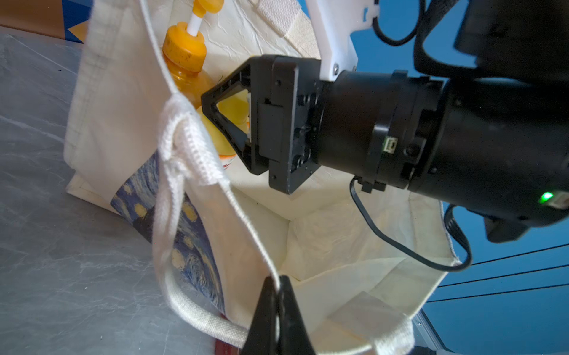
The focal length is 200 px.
<question>What distance is the spot at x=102, y=171 from the camera at?</question>
<answer>Around 19.4 cm</answer>
<question>the depth at the spot at x=328, y=50?</question>
<answer>Around 10.6 cm</answer>
<question>Which one is more distant from the lens: the spot at x=142, y=309 or the spot at x=401, y=164?</question>
<answer>The spot at x=142, y=309</answer>
<question>What is the depth value of the spot at x=247, y=18?</question>
<answer>Around 21.9 cm</answer>
